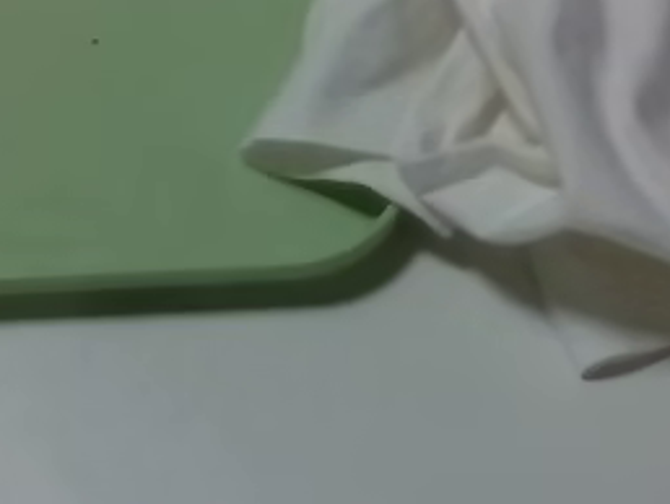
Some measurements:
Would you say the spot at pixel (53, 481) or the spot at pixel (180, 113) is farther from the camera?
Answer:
I'd go with the spot at pixel (180, 113).
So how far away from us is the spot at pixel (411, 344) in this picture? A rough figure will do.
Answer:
37 cm, roughly.
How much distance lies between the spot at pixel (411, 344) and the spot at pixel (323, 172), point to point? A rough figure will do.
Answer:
Roughly 5 cm in a straight line.
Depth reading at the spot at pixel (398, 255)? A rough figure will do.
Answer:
Approximately 38 cm.
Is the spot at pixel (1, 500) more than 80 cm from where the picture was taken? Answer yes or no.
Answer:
no
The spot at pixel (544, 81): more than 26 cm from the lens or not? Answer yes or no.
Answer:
yes
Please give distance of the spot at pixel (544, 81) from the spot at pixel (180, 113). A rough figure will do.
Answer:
Approximately 10 cm.
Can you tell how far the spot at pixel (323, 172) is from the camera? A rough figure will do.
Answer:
36 cm or so.
